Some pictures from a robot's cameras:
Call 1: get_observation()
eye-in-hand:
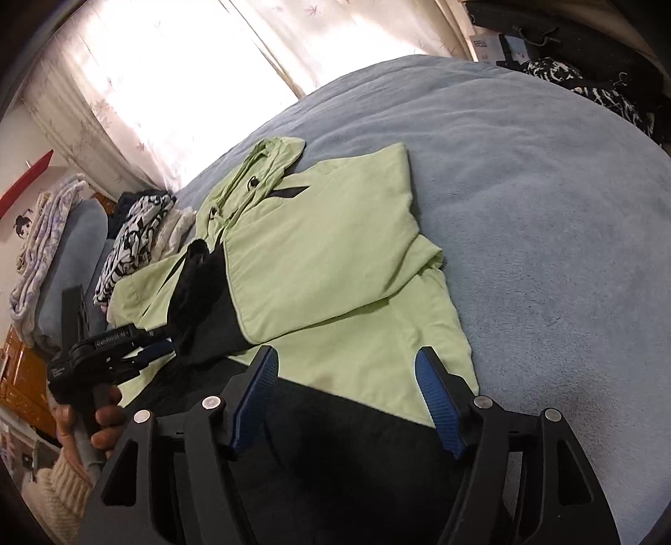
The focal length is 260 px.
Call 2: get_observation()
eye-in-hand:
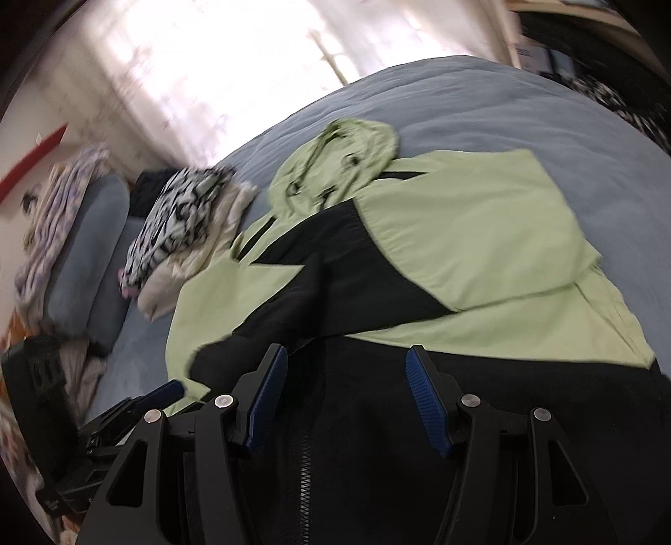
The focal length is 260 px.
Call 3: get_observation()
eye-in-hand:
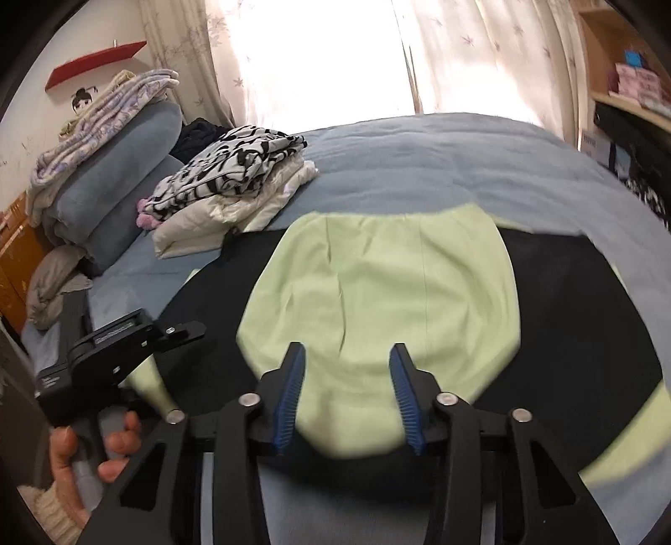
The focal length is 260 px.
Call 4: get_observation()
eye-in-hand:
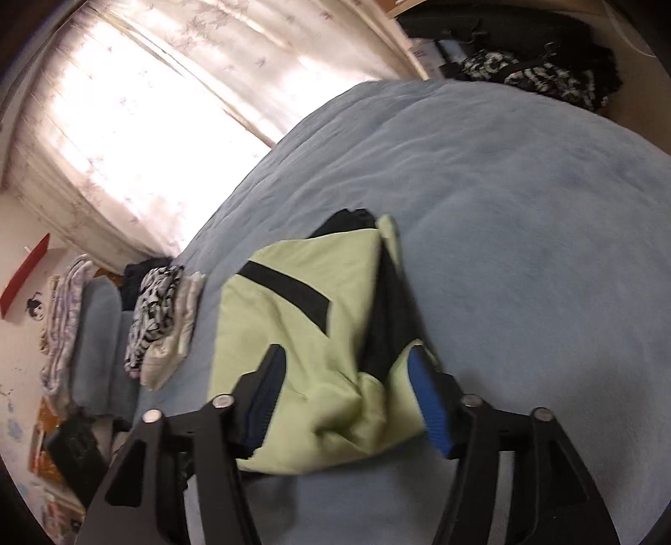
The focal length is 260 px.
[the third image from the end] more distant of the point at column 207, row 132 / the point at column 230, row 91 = The point at column 207, row 132.
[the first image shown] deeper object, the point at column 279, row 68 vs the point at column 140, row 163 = The point at column 140, row 163.
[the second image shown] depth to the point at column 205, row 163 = 1.52 meters.
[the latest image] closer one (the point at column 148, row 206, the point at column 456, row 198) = The point at column 456, row 198.
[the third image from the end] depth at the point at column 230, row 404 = 0.07 meters.
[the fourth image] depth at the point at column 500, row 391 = 0.14 meters.
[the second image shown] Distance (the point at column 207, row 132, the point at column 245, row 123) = 0.28 meters.
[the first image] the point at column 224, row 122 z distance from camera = 1.32 meters.
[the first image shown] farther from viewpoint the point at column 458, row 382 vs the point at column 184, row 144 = The point at column 184, row 144.
